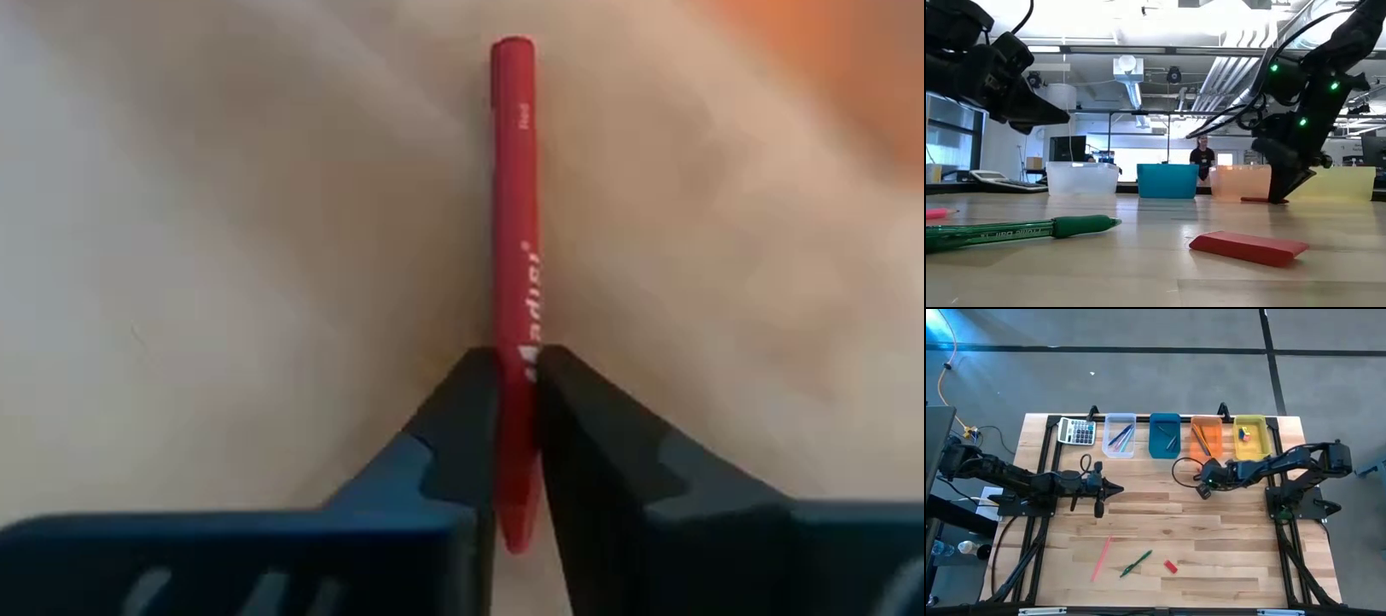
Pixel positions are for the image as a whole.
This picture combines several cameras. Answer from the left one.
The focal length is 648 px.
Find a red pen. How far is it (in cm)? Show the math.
Pixel: (512, 205)
Edges: (515, 36), (520, 553)
Apparent size = sqrt((520 - 515)^2 + (553 - 36)^2) = 517 px
Actual size ≈ 8.4 cm
Depth = focal length * actual size / apparent size = 648 * 8.4 / 517 = 10.5 cm
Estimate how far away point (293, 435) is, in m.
0.111
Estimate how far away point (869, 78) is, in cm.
12.0
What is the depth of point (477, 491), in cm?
6.2
